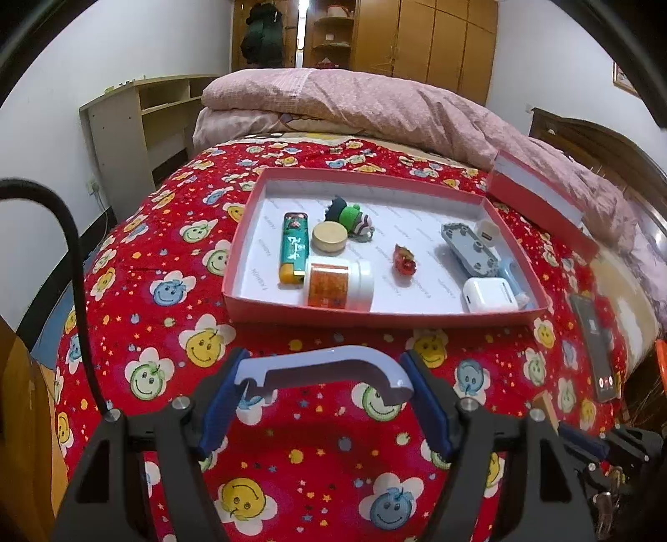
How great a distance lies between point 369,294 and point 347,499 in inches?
5.02

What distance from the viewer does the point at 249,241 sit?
0.711 feet

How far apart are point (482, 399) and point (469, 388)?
16mm

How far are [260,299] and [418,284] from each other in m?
0.131

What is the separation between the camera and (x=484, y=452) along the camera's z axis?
48 mm

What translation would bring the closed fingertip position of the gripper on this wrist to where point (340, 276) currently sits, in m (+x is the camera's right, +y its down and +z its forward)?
(0.011, -0.040, 0.024)

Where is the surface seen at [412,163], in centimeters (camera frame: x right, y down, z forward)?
(18.2, -24.8, 45.6)

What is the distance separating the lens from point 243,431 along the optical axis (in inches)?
5.14

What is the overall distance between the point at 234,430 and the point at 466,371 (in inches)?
6.59

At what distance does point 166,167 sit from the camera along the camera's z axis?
154.0 cm

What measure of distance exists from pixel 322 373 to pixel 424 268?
15.9cm

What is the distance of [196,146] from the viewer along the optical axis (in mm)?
635

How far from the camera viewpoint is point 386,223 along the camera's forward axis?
25.7cm

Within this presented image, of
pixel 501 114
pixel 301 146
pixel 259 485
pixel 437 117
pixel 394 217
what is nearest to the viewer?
pixel 259 485

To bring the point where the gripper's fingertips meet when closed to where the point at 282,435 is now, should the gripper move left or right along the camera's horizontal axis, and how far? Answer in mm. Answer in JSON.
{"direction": "left", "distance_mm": 24}

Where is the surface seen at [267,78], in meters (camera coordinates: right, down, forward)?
(-0.165, -0.614, 0.562)

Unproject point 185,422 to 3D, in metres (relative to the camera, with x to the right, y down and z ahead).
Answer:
(-0.044, 0.044, 0.065)

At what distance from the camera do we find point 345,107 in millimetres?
572

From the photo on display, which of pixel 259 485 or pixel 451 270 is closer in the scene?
pixel 259 485

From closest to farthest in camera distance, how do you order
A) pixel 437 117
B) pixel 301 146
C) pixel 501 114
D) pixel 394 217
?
pixel 394 217
pixel 301 146
pixel 437 117
pixel 501 114

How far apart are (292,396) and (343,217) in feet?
0.520

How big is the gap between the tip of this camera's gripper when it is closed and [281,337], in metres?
0.049

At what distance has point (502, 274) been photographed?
210mm

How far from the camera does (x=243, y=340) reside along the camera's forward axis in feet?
0.548

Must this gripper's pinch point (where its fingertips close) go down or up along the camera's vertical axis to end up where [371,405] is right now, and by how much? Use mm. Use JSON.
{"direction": "down", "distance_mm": 41}

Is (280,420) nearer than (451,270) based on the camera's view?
Yes
